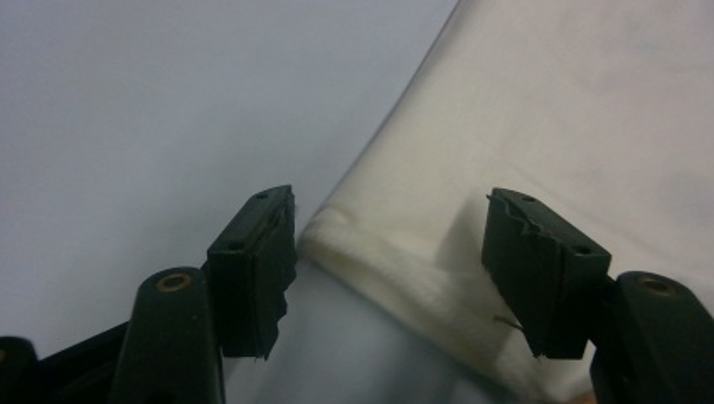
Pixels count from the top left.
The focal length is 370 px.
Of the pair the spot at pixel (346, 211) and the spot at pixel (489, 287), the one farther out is the spot at pixel (346, 211).
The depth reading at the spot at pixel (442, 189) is 4.7 in.
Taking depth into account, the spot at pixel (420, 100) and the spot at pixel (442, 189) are 1.5 in apart.
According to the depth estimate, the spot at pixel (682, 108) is 5.4 in from the camera.
